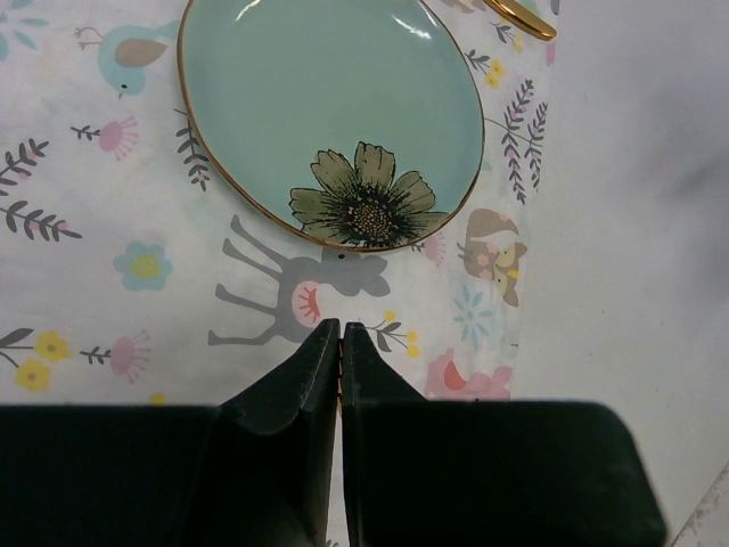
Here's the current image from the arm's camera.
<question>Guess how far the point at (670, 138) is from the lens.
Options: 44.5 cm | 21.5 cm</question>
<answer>44.5 cm</answer>
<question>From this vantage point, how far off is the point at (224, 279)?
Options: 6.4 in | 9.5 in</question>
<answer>9.5 in</answer>
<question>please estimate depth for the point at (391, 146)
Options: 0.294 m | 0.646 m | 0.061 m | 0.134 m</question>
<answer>0.294 m</answer>
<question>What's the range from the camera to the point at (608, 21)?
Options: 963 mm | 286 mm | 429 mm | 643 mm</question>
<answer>429 mm</answer>
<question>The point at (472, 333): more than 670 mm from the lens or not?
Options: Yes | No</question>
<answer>No</answer>
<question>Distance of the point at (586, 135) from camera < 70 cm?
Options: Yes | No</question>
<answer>Yes</answer>
